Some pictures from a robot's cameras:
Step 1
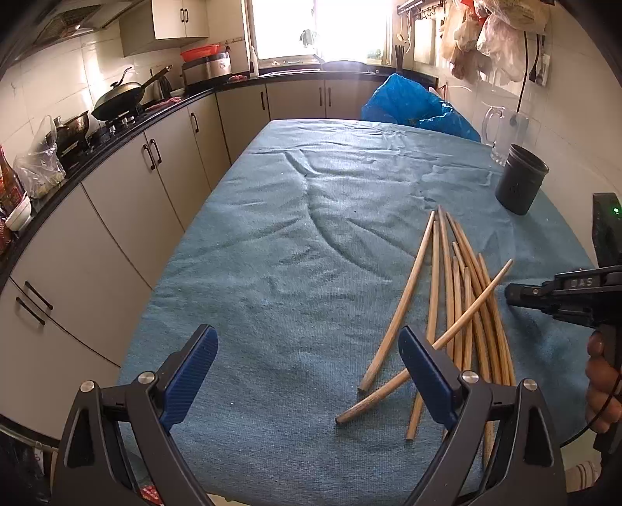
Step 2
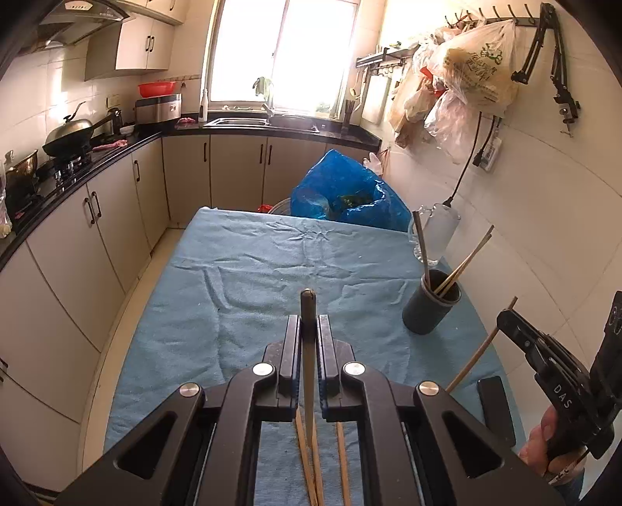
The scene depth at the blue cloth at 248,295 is 412mm.
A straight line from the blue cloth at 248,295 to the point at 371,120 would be 1545mm long.
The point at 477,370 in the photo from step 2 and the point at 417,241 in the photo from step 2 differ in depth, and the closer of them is the point at 477,370 in the photo from step 2.
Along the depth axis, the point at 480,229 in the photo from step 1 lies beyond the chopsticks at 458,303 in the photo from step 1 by 71mm.
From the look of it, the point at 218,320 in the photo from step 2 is 358mm from the camera.
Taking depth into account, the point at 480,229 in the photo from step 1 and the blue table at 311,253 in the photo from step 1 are 232mm apart.
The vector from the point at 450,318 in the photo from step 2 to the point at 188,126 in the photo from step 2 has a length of 1733mm.
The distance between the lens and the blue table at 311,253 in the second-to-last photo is 240mm.
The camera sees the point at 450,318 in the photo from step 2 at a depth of 448mm.
